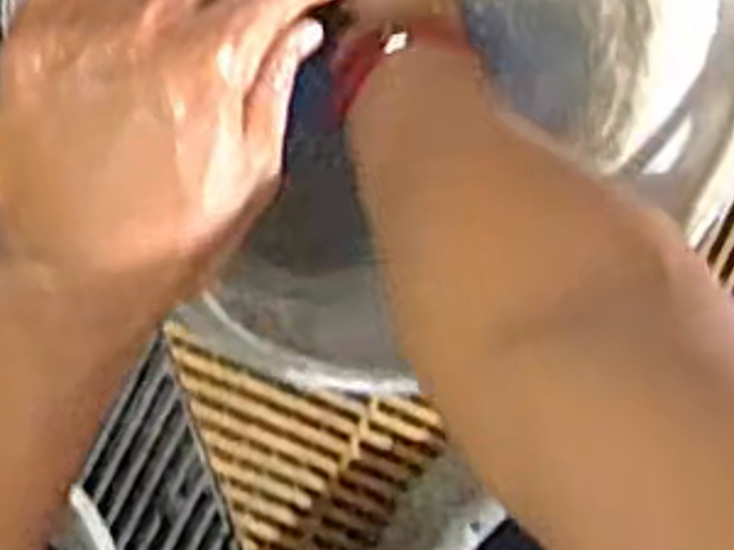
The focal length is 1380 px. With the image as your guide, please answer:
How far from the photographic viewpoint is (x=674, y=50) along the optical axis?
614 millimetres

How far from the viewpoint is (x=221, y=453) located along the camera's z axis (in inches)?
33.01

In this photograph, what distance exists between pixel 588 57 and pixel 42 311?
1.144 feet

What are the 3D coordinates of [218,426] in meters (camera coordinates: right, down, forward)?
(-0.089, 0.089, 0.836)

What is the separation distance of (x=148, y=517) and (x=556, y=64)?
372 mm

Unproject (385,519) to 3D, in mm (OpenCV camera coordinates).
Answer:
(11, 147, 857)

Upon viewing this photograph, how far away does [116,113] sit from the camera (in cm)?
44.0

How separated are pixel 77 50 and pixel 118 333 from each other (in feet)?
0.304

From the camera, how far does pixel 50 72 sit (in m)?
0.443

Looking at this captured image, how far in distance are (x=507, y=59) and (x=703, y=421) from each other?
344 mm

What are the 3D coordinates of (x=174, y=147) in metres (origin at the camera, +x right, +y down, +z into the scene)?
(-0.062, -0.041, 0.439)

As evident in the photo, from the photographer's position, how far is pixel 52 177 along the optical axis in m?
0.447

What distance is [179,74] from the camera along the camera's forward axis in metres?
0.433

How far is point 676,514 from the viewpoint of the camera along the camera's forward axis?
1.175 ft

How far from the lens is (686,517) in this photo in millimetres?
356

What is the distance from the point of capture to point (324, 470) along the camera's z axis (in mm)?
859
